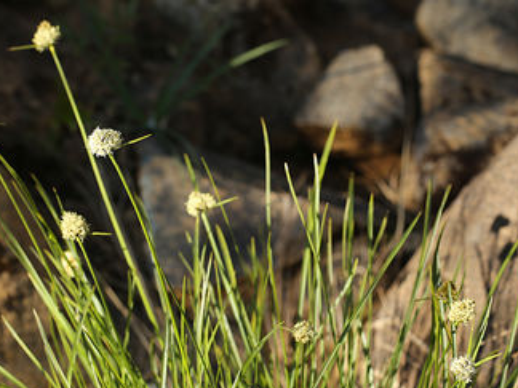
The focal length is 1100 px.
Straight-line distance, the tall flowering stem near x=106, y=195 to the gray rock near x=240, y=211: 20.2 centimeters.
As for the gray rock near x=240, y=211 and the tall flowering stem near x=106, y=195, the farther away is the gray rock.
